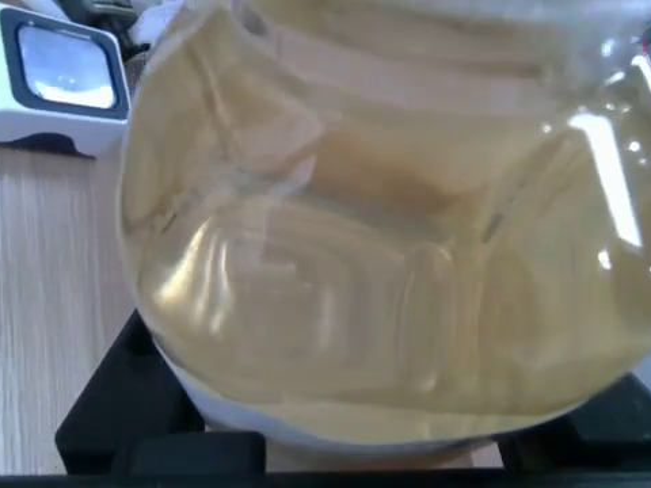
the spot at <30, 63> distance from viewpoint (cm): 31.3
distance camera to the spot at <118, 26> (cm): 42.7
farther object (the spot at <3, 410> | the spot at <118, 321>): spot at <118, 321>
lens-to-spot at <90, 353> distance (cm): 34.2
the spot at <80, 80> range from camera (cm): 34.0
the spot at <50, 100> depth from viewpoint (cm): 31.4
